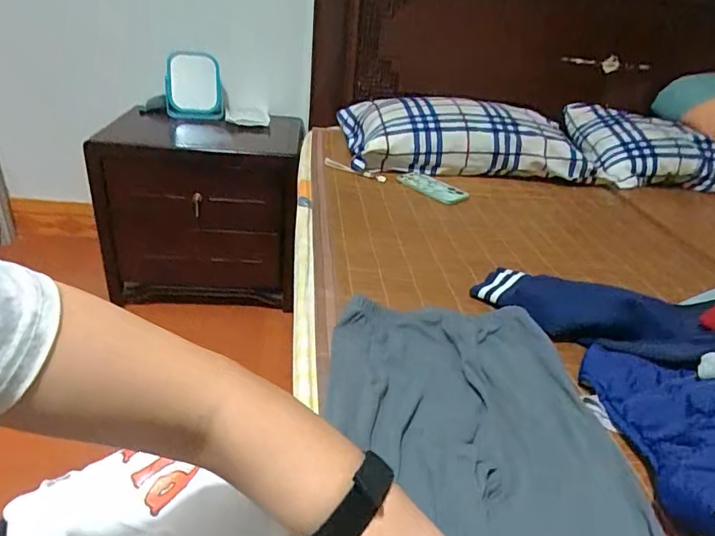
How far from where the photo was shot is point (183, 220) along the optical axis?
126.7 cm

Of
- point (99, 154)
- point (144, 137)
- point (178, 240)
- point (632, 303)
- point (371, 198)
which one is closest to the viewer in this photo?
point (632, 303)

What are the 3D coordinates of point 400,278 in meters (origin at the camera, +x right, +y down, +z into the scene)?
(0.066, 0.016, 0.752)

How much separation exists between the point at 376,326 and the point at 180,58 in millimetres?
1076

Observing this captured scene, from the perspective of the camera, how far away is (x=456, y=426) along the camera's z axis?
1.549ft

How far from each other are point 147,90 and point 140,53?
100 millimetres

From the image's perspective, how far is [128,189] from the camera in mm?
1188

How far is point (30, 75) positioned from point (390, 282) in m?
1.47

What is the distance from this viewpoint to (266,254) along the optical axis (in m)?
1.33

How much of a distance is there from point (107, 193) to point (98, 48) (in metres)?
0.55

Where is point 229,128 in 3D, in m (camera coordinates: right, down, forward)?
(-0.364, -0.396, 1.394)

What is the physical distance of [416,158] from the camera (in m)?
1.14

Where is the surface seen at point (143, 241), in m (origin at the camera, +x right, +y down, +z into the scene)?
(-0.565, -0.070, 1.299)

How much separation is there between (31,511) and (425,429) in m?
0.36

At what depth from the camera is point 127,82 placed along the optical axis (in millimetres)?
1436

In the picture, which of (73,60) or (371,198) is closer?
(371,198)

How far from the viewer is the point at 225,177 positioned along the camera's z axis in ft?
4.02

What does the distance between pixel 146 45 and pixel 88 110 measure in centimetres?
30.6

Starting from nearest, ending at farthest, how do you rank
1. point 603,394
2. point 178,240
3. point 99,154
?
point 603,394
point 99,154
point 178,240

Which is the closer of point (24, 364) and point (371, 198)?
point (24, 364)

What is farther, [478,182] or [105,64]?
[105,64]

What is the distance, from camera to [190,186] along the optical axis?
3.988 feet

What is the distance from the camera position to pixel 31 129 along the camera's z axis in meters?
1.56
